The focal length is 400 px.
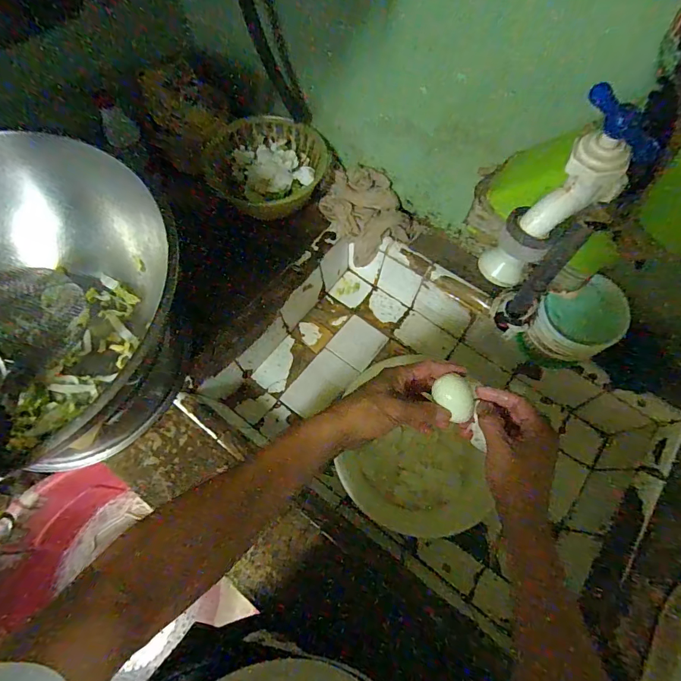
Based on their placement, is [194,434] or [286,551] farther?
[194,434]

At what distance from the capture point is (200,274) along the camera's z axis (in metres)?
0.597

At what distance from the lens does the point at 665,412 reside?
1.910 feet

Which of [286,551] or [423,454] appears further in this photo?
[423,454]

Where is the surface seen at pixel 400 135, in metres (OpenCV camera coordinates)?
(0.097, -0.329, 0.640)

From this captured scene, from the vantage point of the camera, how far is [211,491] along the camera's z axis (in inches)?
20.83

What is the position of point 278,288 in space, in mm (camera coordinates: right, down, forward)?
(-103, -87, 666)

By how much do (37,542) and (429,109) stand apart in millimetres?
1016

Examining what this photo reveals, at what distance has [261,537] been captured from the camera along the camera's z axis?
1.643 feet

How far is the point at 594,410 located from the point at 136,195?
74.1cm

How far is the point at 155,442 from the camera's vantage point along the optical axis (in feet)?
1.790

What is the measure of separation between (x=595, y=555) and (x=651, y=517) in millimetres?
91

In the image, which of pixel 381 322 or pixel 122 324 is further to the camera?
pixel 381 322

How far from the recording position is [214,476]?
21.18 inches

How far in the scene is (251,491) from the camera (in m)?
0.530

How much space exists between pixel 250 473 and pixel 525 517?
0.387 metres

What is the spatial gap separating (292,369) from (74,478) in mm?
470

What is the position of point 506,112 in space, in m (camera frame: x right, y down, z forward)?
(0.237, -0.325, 0.568)

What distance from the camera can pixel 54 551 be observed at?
2.515ft

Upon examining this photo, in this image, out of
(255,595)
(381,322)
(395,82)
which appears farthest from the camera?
(381,322)

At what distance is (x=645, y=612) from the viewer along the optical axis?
478 millimetres

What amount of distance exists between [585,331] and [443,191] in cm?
30.9

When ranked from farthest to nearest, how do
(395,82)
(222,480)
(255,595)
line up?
(395,82) > (222,480) > (255,595)
